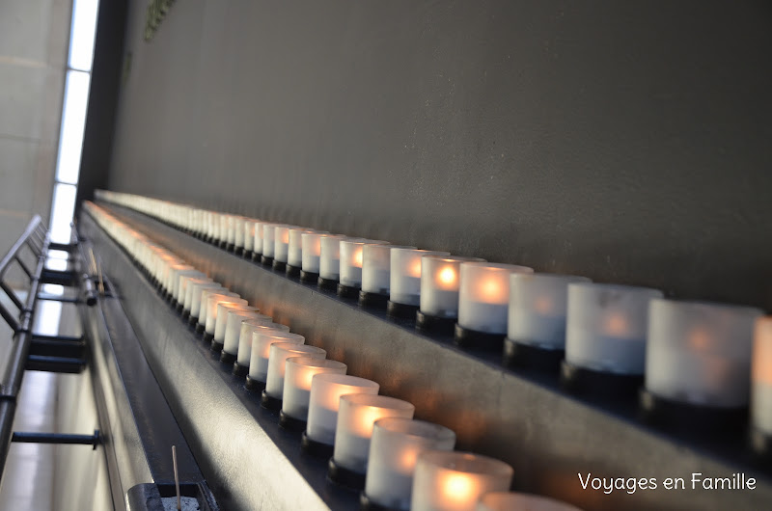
pixel [761, 17] vs the frosted glass candle holder near [700, 352] farther ... Pixel [761, 17].
pixel [536, 201] vs the black candle base near [690, 416] farther ... Pixel [536, 201].
pixel [732, 407] vs pixel [664, 22] farther ... Pixel [664, 22].
point-to-point distance the black candle base near [690, 416]–the frosted glass candle holder near [700, 352] ... 3.6 cm.
est. distance pixel [732, 407] to pixel [536, 201] ... 34.2 cm.
Euclidean pixel [664, 22]–pixel [761, 17] ... 8.6 cm.
